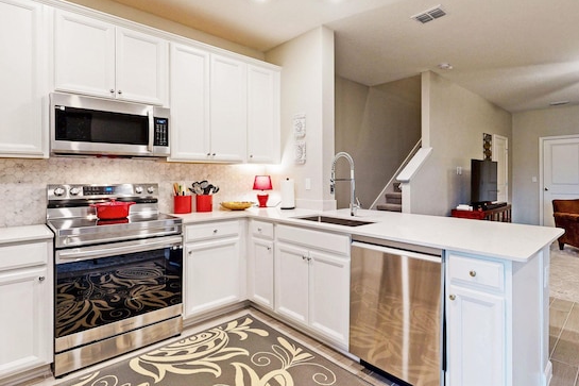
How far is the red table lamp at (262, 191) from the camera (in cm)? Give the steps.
Opposite edges: (262, 175), (262, 207)
True size ≈ 36.1 cm
Apparent size = 207 − 175 = 32 px
Focal length ≈ 330 px
Depth = focal length × true size ÷ apparent size = 330 × 36.1 ÷ 32 = 372.3 cm
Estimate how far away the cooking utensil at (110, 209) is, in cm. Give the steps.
Opposite edges: (91, 204), (133, 204)
True size ≈ 32.5 cm
Apparent size = 133 − 91 = 42 px
Depth = focal length × true size ÷ apparent size = 330 × 32.5 ÷ 42 = 255.4 cm
